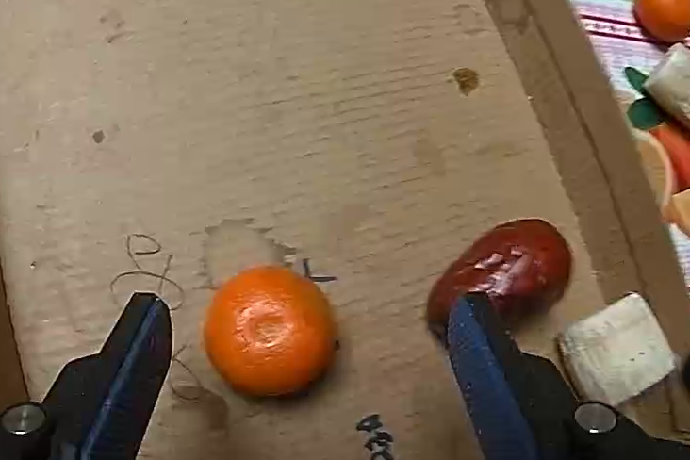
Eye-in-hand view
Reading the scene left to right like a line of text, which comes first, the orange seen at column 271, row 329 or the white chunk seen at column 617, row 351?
the orange

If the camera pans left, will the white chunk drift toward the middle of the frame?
no

